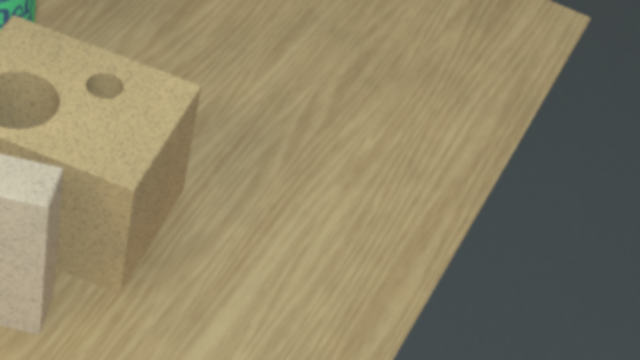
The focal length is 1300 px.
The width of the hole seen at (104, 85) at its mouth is 1.6 cm.
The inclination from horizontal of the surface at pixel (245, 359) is 0°.
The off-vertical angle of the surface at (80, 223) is 0°.
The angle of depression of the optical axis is 45°.
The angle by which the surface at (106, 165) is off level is 0°.
